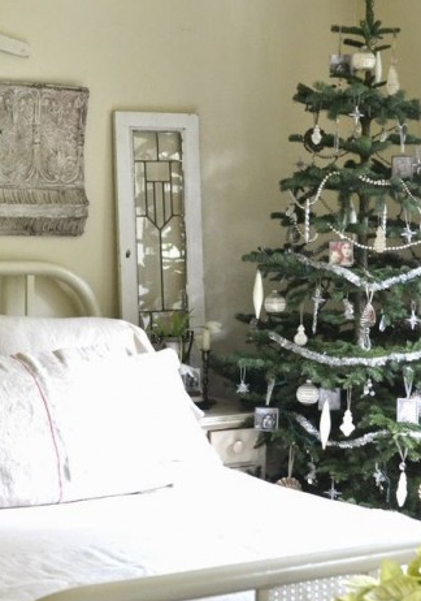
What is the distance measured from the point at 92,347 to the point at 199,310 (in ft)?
3.52

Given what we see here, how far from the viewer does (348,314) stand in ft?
13.6

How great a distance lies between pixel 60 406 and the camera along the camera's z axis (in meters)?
3.27

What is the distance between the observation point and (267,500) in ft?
10.6

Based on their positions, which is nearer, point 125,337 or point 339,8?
point 125,337

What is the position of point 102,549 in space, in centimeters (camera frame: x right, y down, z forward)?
(-22, 50, 263)

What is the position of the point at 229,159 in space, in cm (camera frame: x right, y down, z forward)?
(7, -51, 472)

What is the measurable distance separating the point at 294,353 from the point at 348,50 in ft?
4.70

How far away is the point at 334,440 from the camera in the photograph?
13.9 feet

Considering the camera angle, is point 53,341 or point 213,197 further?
point 213,197

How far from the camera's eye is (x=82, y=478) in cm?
323

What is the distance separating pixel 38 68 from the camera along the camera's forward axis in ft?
14.1

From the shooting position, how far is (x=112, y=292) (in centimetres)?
449

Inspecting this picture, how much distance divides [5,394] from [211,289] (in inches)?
63.1

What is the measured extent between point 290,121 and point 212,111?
0.34m

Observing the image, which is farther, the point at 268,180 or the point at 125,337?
the point at 268,180

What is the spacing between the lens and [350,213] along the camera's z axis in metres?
4.15

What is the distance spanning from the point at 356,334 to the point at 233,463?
1.91 feet

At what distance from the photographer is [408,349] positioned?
408 centimetres

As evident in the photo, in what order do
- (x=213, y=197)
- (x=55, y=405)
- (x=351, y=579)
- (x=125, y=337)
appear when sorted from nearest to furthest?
(x=351, y=579) < (x=55, y=405) < (x=125, y=337) < (x=213, y=197)

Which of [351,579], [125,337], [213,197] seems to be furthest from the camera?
[213,197]

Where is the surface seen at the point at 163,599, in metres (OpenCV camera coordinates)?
(-0.07, 0.45, 1.97)

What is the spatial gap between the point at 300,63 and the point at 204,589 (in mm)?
3157
